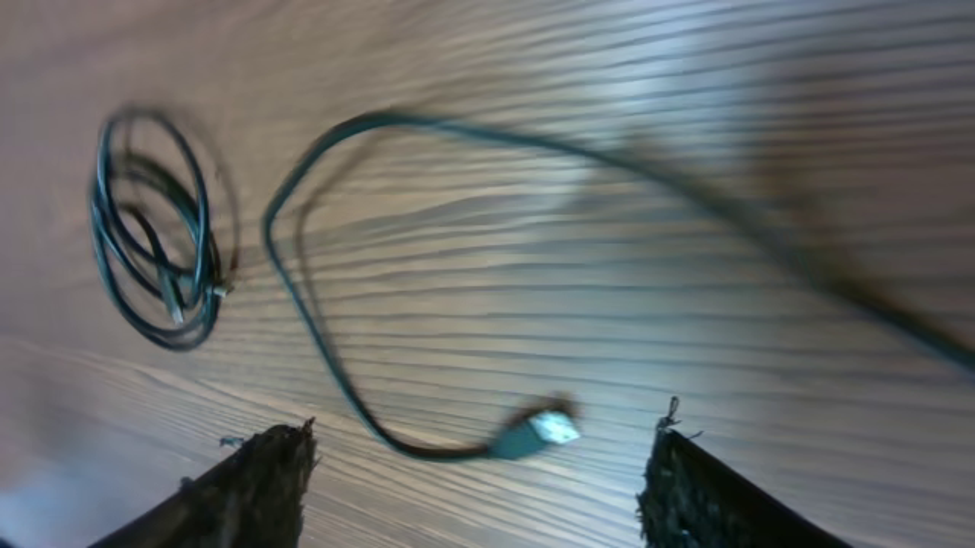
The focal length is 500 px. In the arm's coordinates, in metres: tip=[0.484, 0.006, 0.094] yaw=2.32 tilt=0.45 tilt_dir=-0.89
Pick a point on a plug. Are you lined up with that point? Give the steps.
Plug: pixel (546, 428)
Where the gripper would land: (603, 276)
Gap right in the image ≈ -0.017 m
Gap up in the image ≈ -0.074 m
Image right, in the arm's axes = (cos(yaw), sin(yaw)) = (cos(2.32), sin(2.32)) = (-0.681, 0.732)
Image up, in the arm's axes = (-sin(yaw), cos(yaw)) = (-0.732, -0.681)
Move = gap right × image right + gap up × image up = -0.017 × (-0.681, 0.732) + (-0.074) × (-0.732, -0.681) = (0.066, 0.038) m
Goal = tip + move = (0.484, 0.006) + (0.066, 0.038) = (0.550, 0.044) m
Length of the move = √(0.066² + 0.038²) = 0.076 m
Lined up (within 0.02 m)? 0.076 ≥ 0.02, so no
